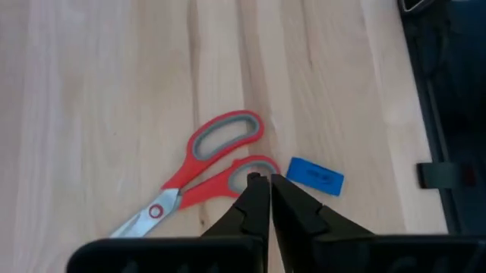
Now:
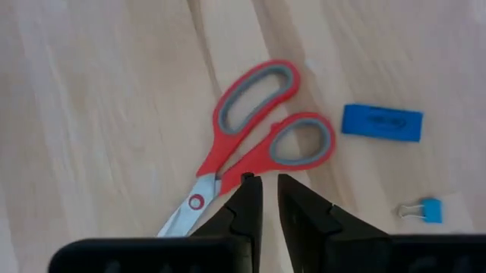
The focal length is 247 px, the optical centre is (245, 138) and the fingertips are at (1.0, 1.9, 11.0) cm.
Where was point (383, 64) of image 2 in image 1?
[324, 133]
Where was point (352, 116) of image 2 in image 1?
[296, 166]
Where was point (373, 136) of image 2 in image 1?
[308, 185]
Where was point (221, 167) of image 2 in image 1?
[184, 186]
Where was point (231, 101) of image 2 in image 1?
[207, 133]
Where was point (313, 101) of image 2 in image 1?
[269, 149]
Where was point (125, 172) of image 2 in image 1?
[95, 174]
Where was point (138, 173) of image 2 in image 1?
[107, 177]
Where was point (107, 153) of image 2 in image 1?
[81, 154]
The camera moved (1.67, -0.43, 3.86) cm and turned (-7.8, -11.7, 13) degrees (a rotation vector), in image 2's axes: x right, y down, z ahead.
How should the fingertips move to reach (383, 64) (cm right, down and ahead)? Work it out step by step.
Same point in image 1: (324, 133)
Lens distortion: small
Without the rotation = (324, 133) rotated by (7.8, 11.7, -13) degrees = (378, 71)
Parallax in y = 71 - 64 = 7 px, too small to triangulate
Estimated depth ≈ 17.7 cm
Right of the camera = (x - centre x) * depth / focal length = (383 - 245) * 17.7 / 247 = 9.9 cm
Down from the camera = (y - centre y) * depth / focal length = (64 - 138) * 17.7 / 247 = -5.3 cm
Offset = (right, down, depth) - fingertips = (9.9, -5.3, 17.7) - (1.0, 1.9, 11.0) = (8.9, -7.2, 6.7) cm
Is that point where the fingertips would close? no
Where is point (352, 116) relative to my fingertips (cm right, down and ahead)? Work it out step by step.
Same point in image 1: (296, 166)
Lens distortion: small
Without the rotation = (296, 166) rotated by (7.8, 11.7, -13) degrees = (353, 114)
Parallax in y = 114 - 116 = -2 px, too small to triangulate
Estimated depth ≈ 17.0 cm
Right of the camera ≈ 7.5 cm
Down from the camera ≈ -1.6 cm
Offset = (right, down, depth) - fingertips = (7.5, -1.6, 17.0) - (1.0, 1.9, 11.0) = (6.5, -3.5, 6.0) cm
Is that point where the fingertips would close? no
